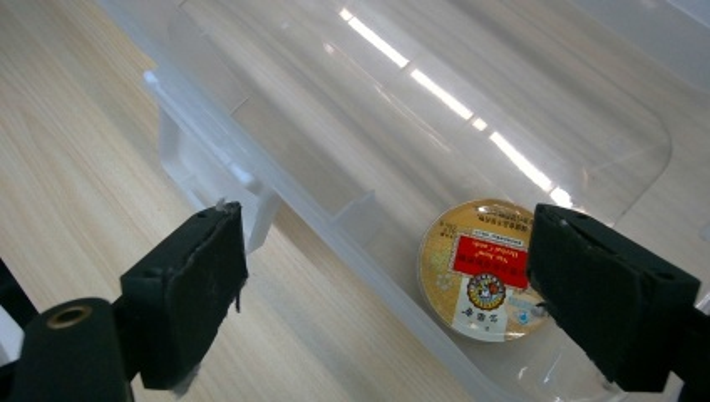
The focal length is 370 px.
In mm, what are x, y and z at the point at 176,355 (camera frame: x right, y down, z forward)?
(-32, 28, 65)

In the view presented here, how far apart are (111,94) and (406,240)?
0.730 ft

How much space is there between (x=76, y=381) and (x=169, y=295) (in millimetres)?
17

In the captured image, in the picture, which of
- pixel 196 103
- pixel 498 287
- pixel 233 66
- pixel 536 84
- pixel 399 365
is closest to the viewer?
pixel 196 103

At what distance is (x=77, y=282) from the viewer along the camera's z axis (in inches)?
8.83

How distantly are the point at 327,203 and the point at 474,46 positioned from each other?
137 millimetres

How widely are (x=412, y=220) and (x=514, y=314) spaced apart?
0.073 m

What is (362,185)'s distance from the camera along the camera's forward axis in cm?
22.0

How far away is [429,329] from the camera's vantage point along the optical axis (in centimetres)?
19.9

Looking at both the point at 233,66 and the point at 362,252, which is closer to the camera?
the point at 362,252

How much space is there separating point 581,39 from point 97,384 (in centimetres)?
28.0

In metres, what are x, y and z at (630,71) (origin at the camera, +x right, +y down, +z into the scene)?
(0.167, -0.078, 0.219)

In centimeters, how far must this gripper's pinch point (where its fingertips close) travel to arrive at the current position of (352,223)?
10.4

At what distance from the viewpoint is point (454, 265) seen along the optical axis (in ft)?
0.583

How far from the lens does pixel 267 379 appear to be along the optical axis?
0.666ft

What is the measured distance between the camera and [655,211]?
0.201 meters

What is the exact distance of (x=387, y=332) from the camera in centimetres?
20.2

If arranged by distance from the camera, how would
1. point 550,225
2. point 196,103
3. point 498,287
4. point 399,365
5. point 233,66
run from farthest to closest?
point 233,66 → point 399,365 → point 498,287 → point 196,103 → point 550,225

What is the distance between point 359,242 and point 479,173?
0.268 feet

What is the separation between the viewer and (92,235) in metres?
0.230

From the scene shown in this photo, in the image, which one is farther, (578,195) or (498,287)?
(578,195)

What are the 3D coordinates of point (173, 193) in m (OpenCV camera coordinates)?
(-0.115, -0.005, 0.230)

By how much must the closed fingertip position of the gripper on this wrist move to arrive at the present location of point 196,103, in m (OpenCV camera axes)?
(-0.065, -0.041, 0.016)

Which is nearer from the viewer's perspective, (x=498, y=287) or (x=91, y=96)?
(x=498, y=287)

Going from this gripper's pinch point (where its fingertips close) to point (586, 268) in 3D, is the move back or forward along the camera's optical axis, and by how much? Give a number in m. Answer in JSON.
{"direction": "back", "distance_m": 0.037}

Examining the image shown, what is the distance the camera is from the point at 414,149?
0.221 metres

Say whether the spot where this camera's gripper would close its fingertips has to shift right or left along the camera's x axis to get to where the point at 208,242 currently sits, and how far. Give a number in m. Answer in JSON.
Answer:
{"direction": "left", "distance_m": 0.039}
